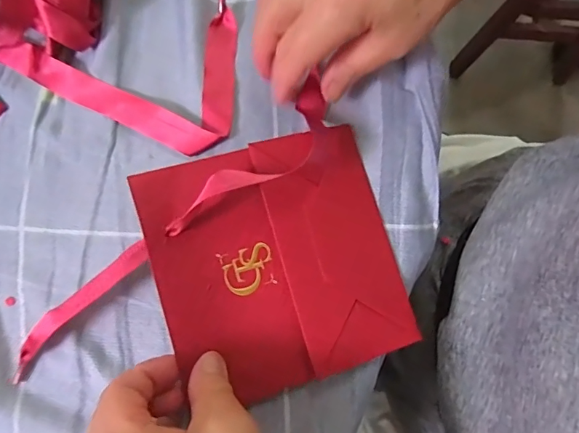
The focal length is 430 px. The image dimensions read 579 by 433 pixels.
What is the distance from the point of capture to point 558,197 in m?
0.25

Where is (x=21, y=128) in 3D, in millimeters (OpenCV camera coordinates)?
(-172, -57, 279)

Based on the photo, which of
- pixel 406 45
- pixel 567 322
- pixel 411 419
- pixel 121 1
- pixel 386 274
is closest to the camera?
pixel 567 322

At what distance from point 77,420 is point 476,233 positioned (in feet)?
0.93

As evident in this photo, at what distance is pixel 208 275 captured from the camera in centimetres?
25.0

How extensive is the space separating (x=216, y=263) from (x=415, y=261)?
0.405ft

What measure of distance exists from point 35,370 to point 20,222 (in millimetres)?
90

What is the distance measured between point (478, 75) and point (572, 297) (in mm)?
1150

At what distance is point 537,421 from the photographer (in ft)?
0.68

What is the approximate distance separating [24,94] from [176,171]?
0.400 ft

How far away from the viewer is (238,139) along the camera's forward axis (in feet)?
0.92

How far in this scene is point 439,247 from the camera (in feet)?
1.16

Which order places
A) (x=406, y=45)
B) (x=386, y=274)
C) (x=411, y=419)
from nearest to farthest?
1. (x=406, y=45)
2. (x=386, y=274)
3. (x=411, y=419)

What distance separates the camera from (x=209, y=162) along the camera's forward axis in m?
0.26

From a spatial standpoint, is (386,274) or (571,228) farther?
(386,274)

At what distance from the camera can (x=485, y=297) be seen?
28.2cm

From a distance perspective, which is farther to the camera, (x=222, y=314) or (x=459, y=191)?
(x=459, y=191)

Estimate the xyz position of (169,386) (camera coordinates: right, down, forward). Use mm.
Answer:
(-63, 89, 227)

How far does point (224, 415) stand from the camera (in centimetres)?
19.5

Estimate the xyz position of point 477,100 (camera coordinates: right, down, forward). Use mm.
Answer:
(534, -329, 1235)

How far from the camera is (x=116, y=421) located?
0.602ft

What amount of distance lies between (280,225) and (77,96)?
0.515 feet
